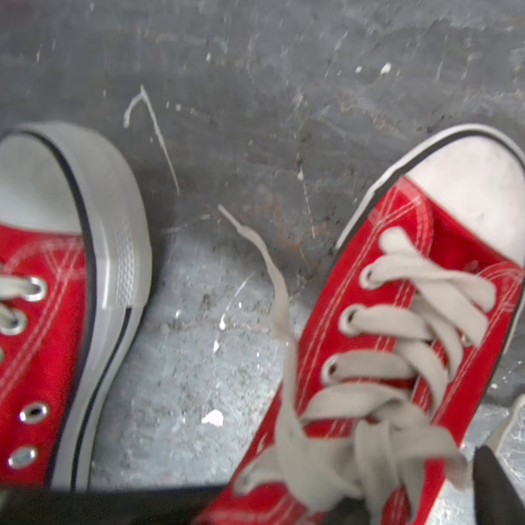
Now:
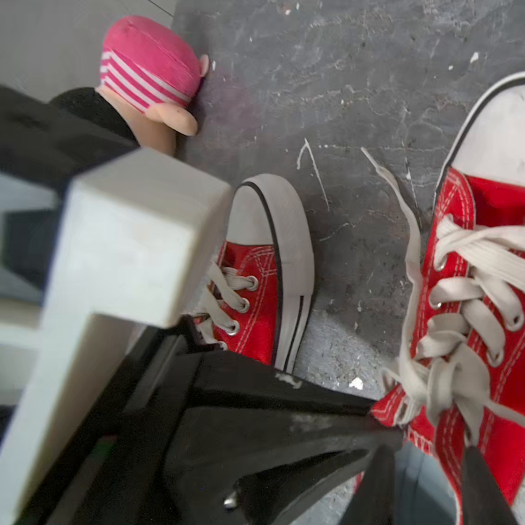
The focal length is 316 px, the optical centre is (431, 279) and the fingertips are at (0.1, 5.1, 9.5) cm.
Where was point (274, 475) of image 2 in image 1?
out of view
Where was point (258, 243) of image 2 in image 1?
[52, 230]
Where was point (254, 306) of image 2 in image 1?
[36, 324]
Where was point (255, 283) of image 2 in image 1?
[42, 289]
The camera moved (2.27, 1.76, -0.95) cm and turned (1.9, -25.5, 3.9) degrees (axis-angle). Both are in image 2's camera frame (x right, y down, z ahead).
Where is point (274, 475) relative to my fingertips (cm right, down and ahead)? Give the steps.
Same point in image 1: out of view, so can't triangulate
Depth by eye ≈ 11.9 cm
Right of the camera ≈ -5.9 cm
Down from the camera ≈ 6.9 cm
From the fingertips = (right, down, depth) − fingertips = (-5.9, 6.9, 11.9) − (0.1, 5.1, 9.5) = (-6.0, 1.8, 2.4) cm
Is that point where the fingertips would close? no
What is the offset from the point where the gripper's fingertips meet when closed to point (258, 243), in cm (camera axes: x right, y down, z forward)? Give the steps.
Same point in image 1: (52, 230)
Lens distortion: small
With the camera's turn undone = (52, 230) rotated by (-1.9, 25.5, -3.9) degrees = (285, 268)
Parallax in x = 285 − 258 = 27 px
Pixels from centre = 285 − 431 = -146 px
Depth = (focal length × move right − pixels from centre × move ahead) / parallax = (316 × 2.27 − (-146) × (-0.95)) / 27 = (717.32 − 138.7) / 27 = 578.62 / 27 = 21.4 cm
Right of the camera = (x − centre x) × depth / focal length = (258 − 431) × 21.4 / 316 = -11.7 cm
Down from the camera = (y − centre y) × depth / focal length = (243 − 279) × 21.4 / 316 = -2.4 cm
From the fingertips = (right, down, depth) − fingertips = (-11.7, -2.4, 21.4) − (0.1, 5.1, 9.5) = (-11.8, -7.5, 11.9) cm
Is that point where the fingertips would close? no
